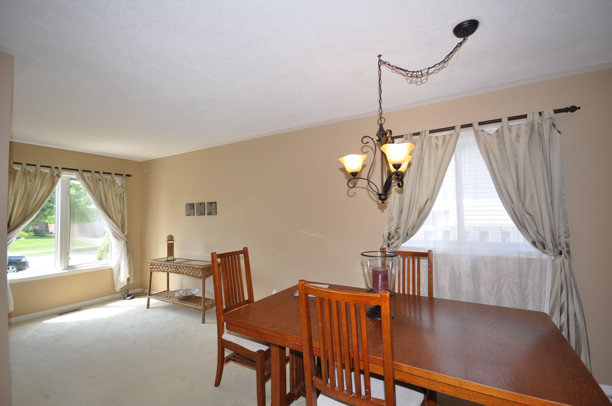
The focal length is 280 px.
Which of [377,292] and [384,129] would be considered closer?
[377,292]

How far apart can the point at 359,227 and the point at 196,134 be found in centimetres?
263

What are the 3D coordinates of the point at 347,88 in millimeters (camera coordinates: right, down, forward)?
(388, -1076, 2652)

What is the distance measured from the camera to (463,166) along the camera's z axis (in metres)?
2.78

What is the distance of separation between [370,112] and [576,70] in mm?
1750

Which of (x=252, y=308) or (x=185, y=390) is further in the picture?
(x=185, y=390)

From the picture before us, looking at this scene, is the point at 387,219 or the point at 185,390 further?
the point at 387,219

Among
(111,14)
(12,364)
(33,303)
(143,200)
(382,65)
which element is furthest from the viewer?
(143,200)

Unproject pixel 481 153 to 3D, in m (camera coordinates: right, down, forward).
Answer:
(1.65, -0.47, 2.65)

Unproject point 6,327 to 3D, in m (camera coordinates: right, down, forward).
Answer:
(-2.09, 0.87, 1.97)

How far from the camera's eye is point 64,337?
342 centimetres

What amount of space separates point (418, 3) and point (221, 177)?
11.9 feet

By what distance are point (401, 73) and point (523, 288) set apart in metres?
2.16

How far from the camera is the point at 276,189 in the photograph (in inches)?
156

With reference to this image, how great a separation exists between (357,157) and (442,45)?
3.17 feet

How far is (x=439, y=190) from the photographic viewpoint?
9.36 feet

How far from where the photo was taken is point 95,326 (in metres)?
3.79

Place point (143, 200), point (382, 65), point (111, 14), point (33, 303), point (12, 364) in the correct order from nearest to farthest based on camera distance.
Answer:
point (111, 14) < point (382, 65) < point (12, 364) < point (33, 303) < point (143, 200)

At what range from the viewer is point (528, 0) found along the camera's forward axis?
5.16ft

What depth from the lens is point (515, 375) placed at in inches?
44.1

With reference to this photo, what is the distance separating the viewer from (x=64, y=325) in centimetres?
383

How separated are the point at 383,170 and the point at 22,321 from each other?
213 inches

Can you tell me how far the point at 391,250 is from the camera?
300 centimetres
